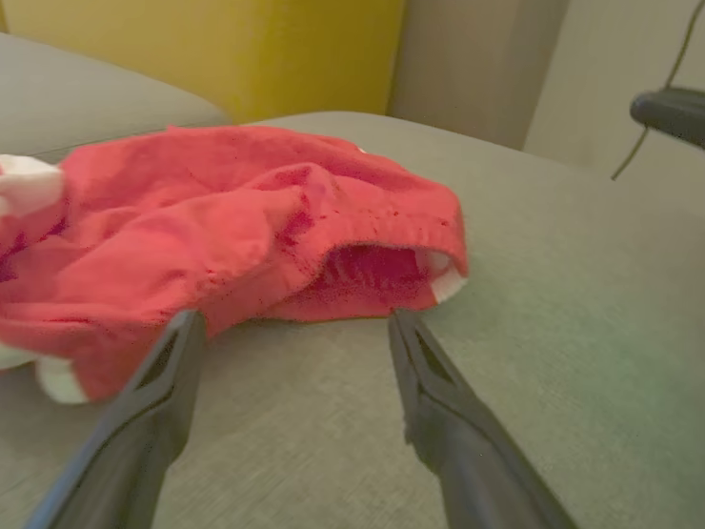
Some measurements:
| line length point <122, 160> to point <586, 392> (inches) | 10.7 |
| point <315, 335> range from camera (inches) | 8.0 |
| viewer distance to point <586, 392> (inches) | 8.7 |
